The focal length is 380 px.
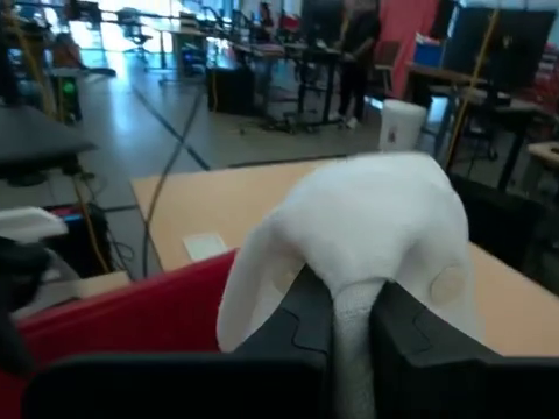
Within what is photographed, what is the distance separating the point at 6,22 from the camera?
82.8 centimetres

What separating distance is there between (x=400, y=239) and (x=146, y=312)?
0.40 metres

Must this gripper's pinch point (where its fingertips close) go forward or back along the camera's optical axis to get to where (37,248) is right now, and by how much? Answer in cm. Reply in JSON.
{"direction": "forward", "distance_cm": 22.3}

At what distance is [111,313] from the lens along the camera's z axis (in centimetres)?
42.1

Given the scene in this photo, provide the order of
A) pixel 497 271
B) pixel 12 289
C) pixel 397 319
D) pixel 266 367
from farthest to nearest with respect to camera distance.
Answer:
1. pixel 497 271
2. pixel 12 289
3. pixel 397 319
4. pixel 266 367

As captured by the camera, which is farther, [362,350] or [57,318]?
[57,318]

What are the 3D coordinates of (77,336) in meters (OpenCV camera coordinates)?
(-0.210, 0.133, 0.404)

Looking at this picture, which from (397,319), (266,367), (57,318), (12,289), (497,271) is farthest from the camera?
(497,271)

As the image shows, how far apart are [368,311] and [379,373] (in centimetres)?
1.2

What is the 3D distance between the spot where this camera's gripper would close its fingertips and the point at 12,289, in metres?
0.30

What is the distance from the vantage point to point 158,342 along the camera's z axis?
444 millimetres

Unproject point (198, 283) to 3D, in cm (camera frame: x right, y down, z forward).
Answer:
(-9.7, 8.9, 46.3)

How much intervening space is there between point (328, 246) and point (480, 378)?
57 mm

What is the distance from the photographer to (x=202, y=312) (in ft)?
1.52

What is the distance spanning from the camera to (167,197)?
3.529 feet

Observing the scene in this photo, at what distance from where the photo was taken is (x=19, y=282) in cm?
32.0

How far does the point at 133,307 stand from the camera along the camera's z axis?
431 millimetres

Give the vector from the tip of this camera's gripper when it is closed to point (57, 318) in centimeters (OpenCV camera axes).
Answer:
(-24.4, 9.2, 29.0)

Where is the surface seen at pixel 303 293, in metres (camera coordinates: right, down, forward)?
(0.005, 0.018, 0.082)

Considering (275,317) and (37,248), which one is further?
(37,248)

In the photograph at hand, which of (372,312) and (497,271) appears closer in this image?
(372,312)

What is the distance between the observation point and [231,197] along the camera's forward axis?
110.1 centimetres

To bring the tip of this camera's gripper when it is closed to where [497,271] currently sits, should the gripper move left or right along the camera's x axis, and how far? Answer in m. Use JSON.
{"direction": "right", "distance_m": 0.506}

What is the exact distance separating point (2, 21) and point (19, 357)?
0.83 meters

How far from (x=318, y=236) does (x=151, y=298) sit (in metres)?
0.39

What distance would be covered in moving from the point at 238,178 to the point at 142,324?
2.725ft

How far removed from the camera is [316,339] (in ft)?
0.21
